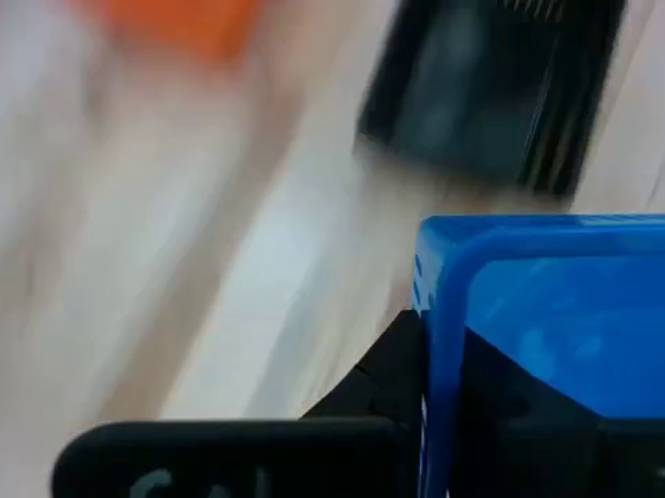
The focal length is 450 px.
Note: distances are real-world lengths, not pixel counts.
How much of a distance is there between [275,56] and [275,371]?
0.638 ft

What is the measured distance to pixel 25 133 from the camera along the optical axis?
0.291 metres

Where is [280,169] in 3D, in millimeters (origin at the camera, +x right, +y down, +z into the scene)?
(-31, -49, 280)

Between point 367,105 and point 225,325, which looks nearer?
point 367,105

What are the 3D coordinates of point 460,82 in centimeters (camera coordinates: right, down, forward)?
(8.0, -10.4, 27.3)

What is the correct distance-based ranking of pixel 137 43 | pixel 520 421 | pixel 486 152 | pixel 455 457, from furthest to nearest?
pixel 137 43
pixel 486 152
pixel 455 457
pixel 520 421

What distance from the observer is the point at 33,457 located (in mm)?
270

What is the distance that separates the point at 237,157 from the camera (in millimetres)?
282

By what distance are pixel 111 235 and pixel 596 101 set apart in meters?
0.279

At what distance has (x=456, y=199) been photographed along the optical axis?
0.890ft

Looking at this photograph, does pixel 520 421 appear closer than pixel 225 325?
Yes

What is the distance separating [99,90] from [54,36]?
4.5 cm

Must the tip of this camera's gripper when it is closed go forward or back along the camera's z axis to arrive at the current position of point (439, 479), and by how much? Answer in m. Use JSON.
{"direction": "back", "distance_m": 0.030}

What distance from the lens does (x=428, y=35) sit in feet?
0.907

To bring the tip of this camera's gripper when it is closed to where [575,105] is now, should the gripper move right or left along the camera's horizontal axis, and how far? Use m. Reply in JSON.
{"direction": "right", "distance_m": 0.109}

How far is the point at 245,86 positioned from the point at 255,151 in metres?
0.043

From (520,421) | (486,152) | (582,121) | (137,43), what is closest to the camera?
(520,421)

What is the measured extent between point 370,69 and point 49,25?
20.2 centimetres

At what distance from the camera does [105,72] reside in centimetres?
29.3

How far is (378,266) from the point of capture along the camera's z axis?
0.269m

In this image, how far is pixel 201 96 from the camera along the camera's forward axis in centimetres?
28.8

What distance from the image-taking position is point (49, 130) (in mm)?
291

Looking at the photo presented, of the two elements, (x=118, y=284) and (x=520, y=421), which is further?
(x=118, y=284)

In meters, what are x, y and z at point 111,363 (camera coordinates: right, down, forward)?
(-0.127, 0.066, 0.272)

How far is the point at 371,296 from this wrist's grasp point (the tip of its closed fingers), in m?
0.160

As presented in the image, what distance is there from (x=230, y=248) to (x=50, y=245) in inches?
4.17

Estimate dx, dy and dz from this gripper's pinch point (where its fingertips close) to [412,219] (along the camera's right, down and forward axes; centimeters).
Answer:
(2.7, -3.8, 16.4)
